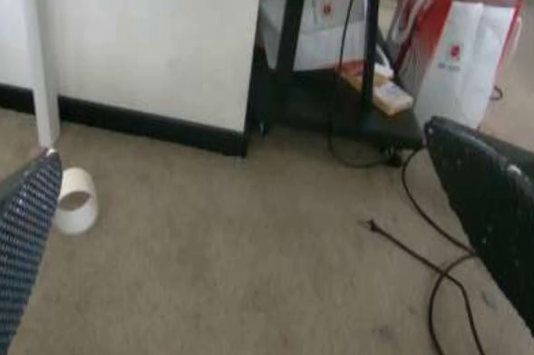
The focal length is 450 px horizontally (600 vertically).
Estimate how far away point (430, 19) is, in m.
1.082
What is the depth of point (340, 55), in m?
1.030
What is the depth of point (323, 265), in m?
0.781
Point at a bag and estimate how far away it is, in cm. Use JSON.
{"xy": [455, 26], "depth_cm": 101.6}
